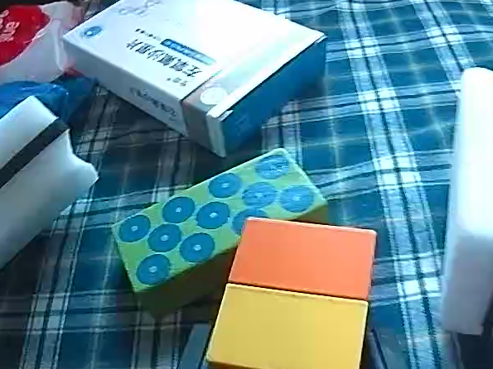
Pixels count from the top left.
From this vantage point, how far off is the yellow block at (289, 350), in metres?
Looks like 0.101 m.

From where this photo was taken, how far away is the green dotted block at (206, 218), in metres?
The green dotted block at (206, 218) sits about 0.145 m away.

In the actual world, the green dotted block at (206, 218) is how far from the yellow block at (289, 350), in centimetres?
They're about 5.6 cm apart.

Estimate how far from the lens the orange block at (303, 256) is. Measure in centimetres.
Somewhere near 11.5 cm.

